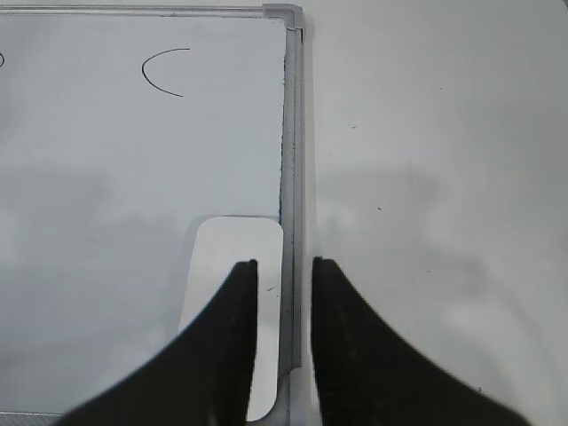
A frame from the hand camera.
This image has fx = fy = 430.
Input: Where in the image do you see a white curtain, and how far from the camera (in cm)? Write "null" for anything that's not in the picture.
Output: null
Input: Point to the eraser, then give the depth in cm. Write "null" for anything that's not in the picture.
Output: column 232, row 244, 31 centimetres
